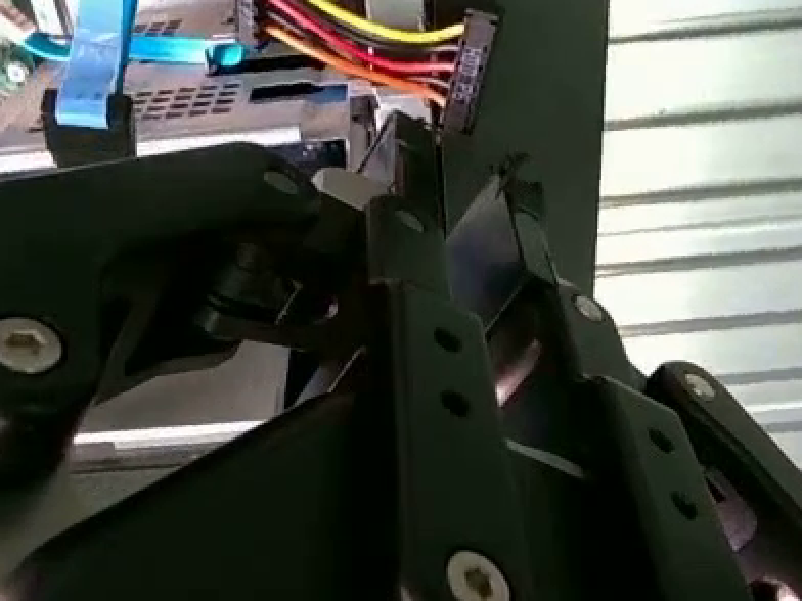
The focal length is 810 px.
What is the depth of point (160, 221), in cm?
9.3
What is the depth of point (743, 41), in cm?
34.4
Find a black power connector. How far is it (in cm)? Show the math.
Position in the image: (471, 58)
Edges: (454, 131), (483, 14)
Span in the image = √((483 - 454)² + (131 - 14)²) = 121 px
Real span ≈ 2.3 cm
Distance from the camera = focal length × real span / span in the image = 810 × 2.3 / 121 = 15.4 cm
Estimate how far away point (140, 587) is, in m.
0.060
